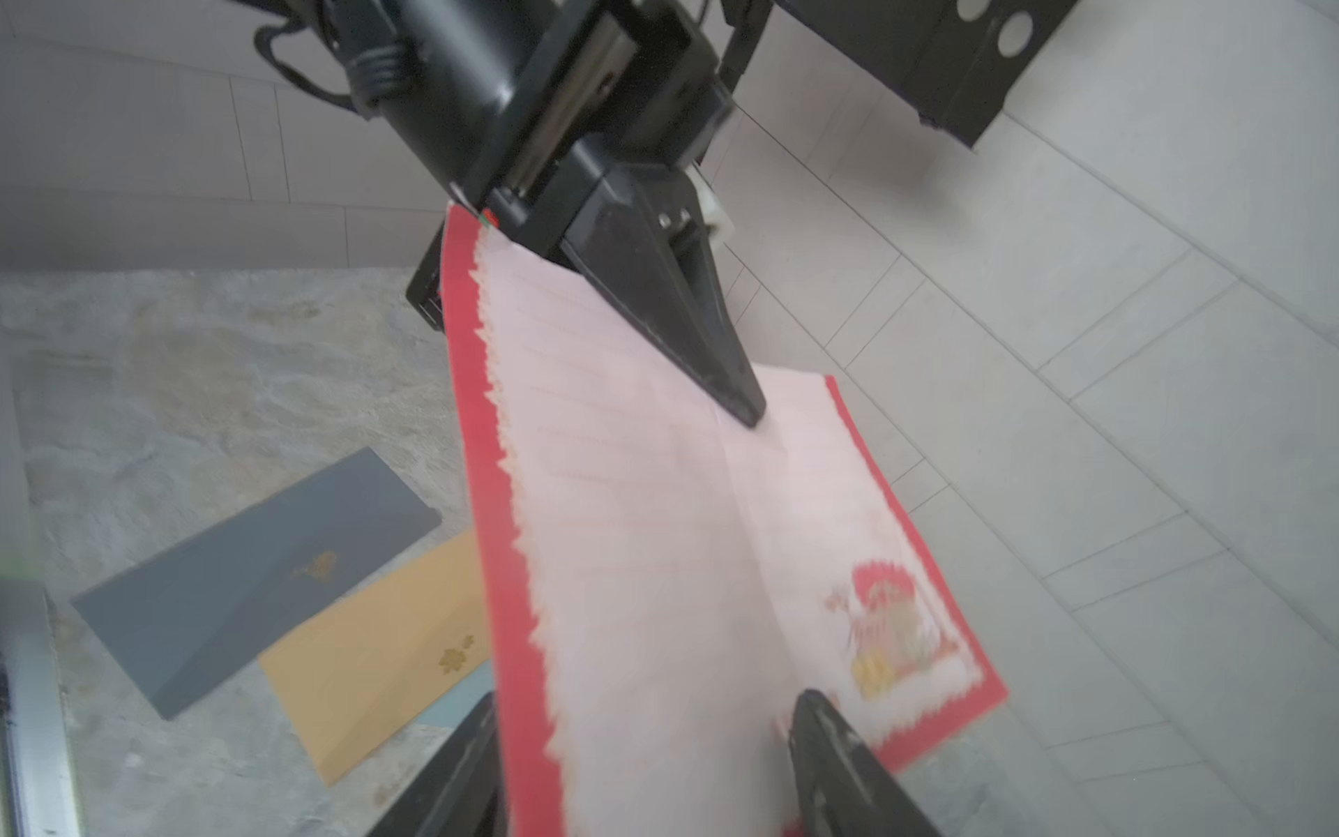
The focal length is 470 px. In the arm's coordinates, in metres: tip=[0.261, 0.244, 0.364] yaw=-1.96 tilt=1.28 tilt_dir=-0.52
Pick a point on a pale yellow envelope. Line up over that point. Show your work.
Pale yellow envelope: at (379, 655)
Spot straight below the gripper: (651, 712)
Error right in the image ≈ -0.098 m
Error up in the image ≈ 0.127 m
Image right, in the arm's axes = (cos(yaw), sin(yaw)) = (cos(-1.96), sin(-1.96)) = (-0.379, -0.925)
Image up, in the arm's axes = (-sin(yaw), cos(yaw)) = (0.925, -0.379)
Move = error right × image right + error up × image up = -0.098 × (-0.379, -0.925) + 0.127 × (0.925, -0.379) = (0.155, 0.043) m
Goal = tip + move = (0.261, 0.244) + (0.155, 0.043) = (0.416, 0.287) m
Length of the move = √(0.155² + 0.043²) = 0.161 m
Lined up before the move (within 0.02 m)? 0.161 ≥ 0.02, so no
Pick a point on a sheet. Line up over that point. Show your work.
Sheet: at (708, 568)
Spot straight below the gripper: (651, 712)
Error right in the image ≈ 0.010 m
Error up in the image ≈ 0.027 m
Image right, in the arm's axes = (cos(yaw), sin(yaw)) = (cos(-1.96), sin(-1.96)) = (-0.379, -0.925)
Image up, in the arm's axes = (-sin(yaw), cos(yaw)) = (0.925, -0.379)
Move = error right × image right + error up × image up = 0.010 × (-0.379, -0.925) + 0.027 × (0.925, -0.379) = (0.021, -0.019) m
Goal = tip + move = (0.261, 0.244) + (0.021, -0.019) = (0.282, 0.225) m
Length of the move = √(0.021² + (-0.019)²) = 0.028 m
Lined up before the move (within 0.02 m)? 0.028 ≥ 0.02, so no
